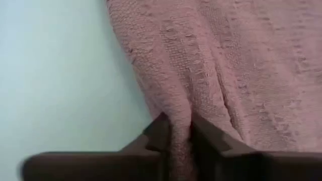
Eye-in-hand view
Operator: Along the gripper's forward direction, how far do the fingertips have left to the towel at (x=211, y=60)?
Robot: Looks like 2.7 cm.
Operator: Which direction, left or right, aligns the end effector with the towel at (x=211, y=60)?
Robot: Right for the towel at (x=211, y=60).
